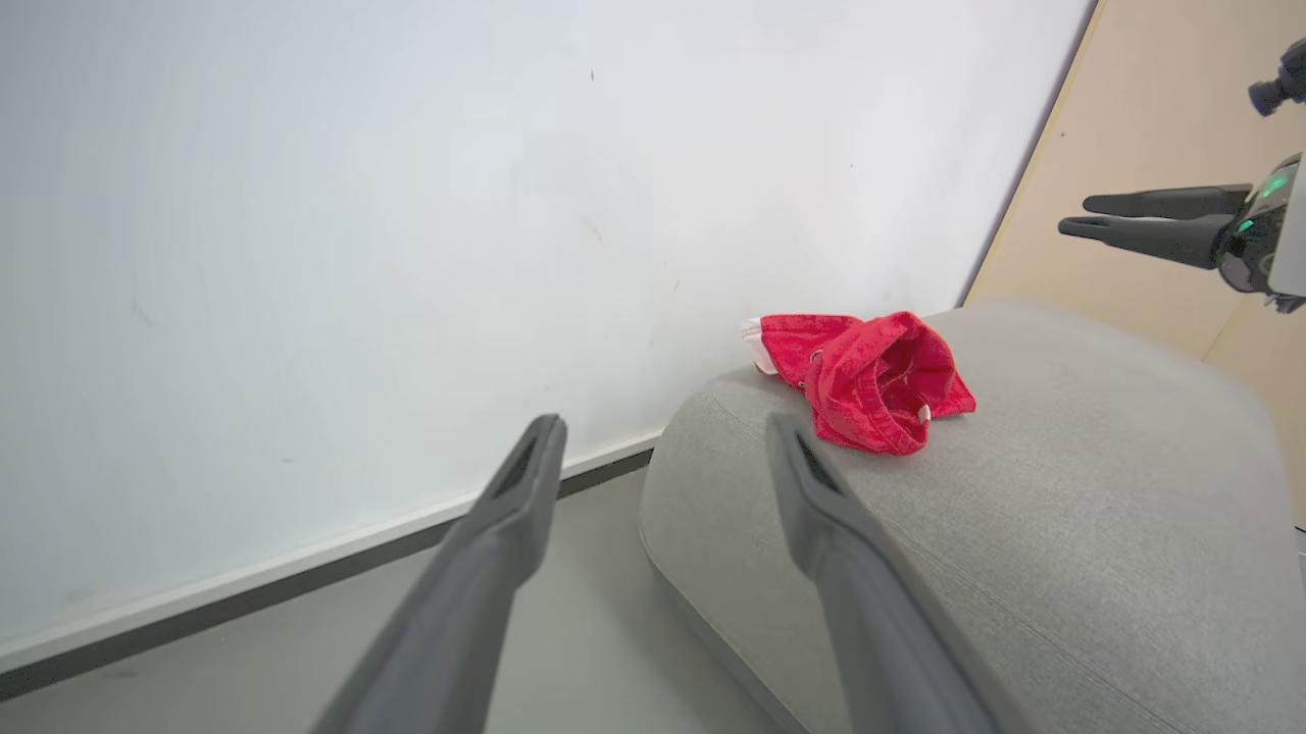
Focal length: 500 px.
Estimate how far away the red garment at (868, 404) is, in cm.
43.4
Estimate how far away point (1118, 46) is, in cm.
102.3
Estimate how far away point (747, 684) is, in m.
0.536
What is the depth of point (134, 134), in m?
0.330
